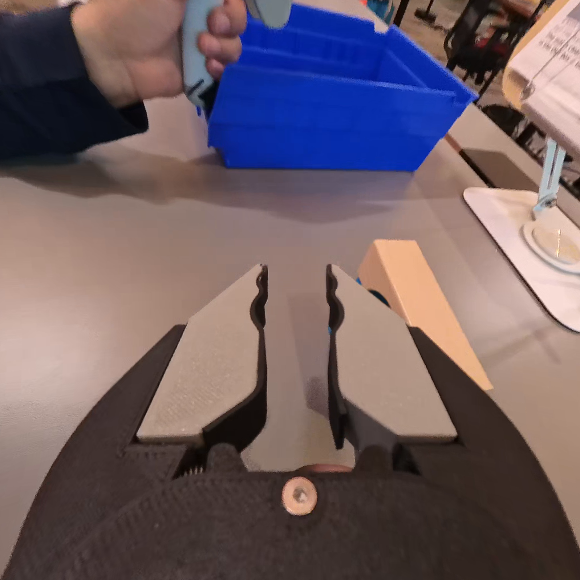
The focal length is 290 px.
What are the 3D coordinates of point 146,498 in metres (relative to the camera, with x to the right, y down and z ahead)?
(-0.024, 0.035, 0.049)

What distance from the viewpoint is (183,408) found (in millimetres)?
69

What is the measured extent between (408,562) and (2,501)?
0.195 m

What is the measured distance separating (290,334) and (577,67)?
0.357m

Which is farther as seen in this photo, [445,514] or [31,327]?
[31,327]

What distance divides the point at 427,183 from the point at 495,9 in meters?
3.154

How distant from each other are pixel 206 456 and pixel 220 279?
18.7cm

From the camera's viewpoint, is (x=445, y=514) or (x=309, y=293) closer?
(x=445, y=514)

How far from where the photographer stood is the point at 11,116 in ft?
0.759

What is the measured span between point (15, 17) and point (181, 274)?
20.5cm

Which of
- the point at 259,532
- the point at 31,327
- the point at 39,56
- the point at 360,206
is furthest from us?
the point at 360,206

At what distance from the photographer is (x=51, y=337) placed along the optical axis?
19.0cm

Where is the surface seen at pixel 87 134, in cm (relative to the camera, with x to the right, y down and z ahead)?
(-17.1, -13.2, 25.6)

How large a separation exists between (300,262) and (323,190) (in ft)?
0.390

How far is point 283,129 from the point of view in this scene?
0.982 ft

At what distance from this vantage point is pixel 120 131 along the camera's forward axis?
264mm

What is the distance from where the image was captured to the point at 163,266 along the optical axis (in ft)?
0.780

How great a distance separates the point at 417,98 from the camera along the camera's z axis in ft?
0.998

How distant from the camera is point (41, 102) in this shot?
0.229m

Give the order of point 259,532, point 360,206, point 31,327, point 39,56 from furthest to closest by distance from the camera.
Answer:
point 360,206 > point 39,56 > point 31,327 > point 259,532

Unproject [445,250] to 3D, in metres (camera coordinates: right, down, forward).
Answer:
(0.174, -0.043, 0.322)

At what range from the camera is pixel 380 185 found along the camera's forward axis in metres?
0.369
